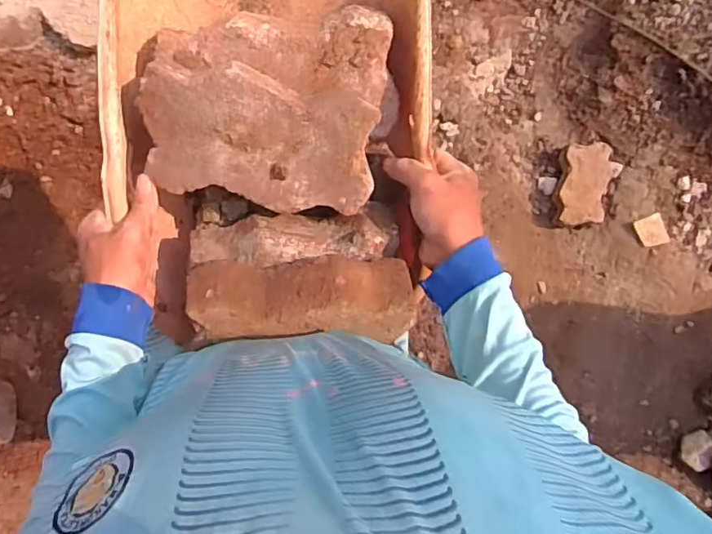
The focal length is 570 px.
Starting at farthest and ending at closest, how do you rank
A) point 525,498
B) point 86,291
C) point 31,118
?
point 31,118 → point 86,291 → point 525,498

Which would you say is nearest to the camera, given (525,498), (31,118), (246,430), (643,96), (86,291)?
(525,498)

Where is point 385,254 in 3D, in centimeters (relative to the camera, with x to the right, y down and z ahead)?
(2.8, -1.2, 56.0)

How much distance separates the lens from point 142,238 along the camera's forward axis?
467 millimetres

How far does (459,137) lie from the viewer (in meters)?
1.553

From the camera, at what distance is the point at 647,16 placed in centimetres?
143.5

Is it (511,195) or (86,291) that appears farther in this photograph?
(511,195)

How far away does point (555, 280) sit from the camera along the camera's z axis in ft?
5.137

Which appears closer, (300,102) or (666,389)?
(300,102)

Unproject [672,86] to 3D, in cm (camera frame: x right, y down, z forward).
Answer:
(76.9, -44.1, 145.3)

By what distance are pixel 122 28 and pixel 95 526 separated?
1.452ft

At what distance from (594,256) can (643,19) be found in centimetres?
59.3

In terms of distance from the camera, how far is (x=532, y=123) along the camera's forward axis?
1568 millimetres

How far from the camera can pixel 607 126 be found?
4.992 ft

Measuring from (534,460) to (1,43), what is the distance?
1304 mm

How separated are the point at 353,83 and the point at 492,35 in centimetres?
115.8

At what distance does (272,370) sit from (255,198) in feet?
0.682

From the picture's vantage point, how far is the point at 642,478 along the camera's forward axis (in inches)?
11.36

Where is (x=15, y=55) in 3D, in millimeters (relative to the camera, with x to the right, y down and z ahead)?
(-721, -447, 1143)

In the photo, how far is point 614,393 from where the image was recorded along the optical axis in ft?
5.190

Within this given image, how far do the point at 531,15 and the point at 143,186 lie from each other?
1.363 meters

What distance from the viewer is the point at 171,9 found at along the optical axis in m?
0.547
